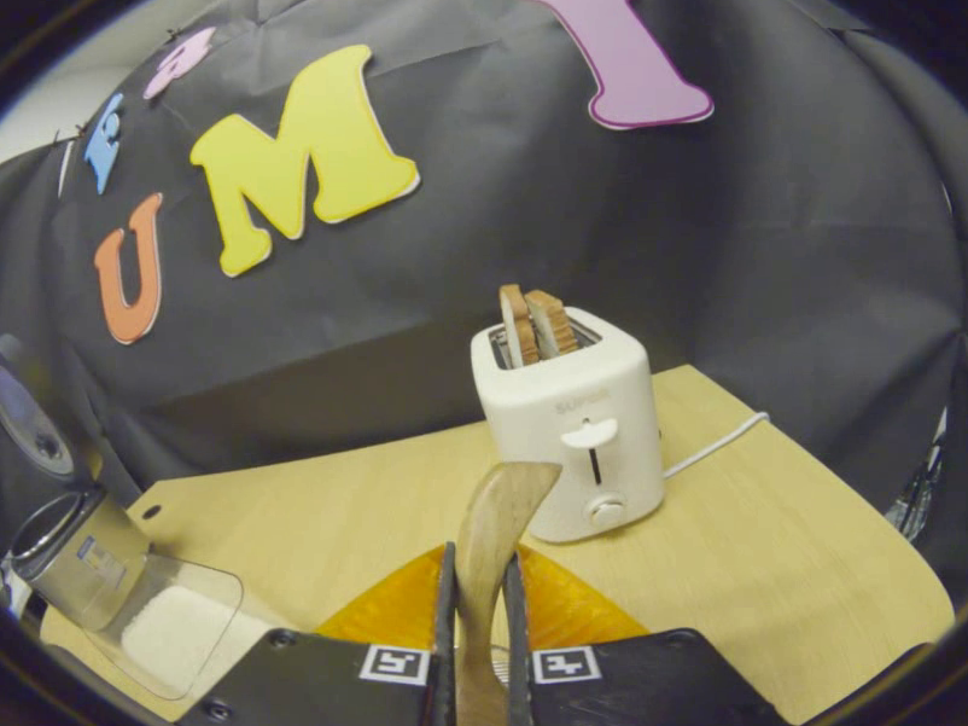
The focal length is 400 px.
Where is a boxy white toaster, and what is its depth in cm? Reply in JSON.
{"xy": [565, 404], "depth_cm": 25.1}
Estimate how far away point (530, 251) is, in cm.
42.1
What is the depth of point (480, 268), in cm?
43.9
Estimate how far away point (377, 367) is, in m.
0.532
